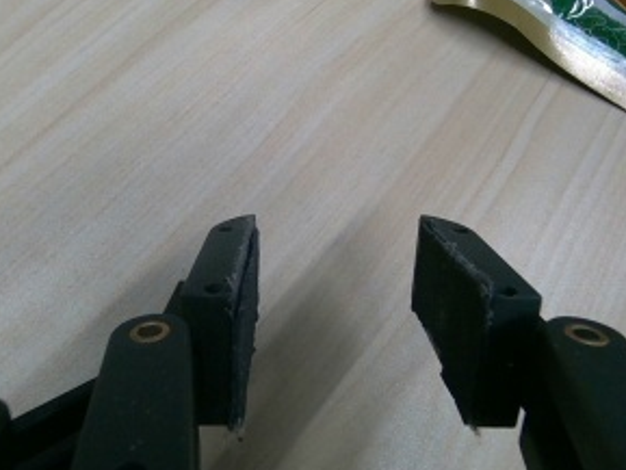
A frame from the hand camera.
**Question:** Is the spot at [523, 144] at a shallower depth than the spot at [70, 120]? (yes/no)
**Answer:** No

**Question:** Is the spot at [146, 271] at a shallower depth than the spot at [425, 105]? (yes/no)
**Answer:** Yes

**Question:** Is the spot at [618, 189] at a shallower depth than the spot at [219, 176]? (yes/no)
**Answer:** No

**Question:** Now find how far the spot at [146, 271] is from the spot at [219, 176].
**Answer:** 0.034 m

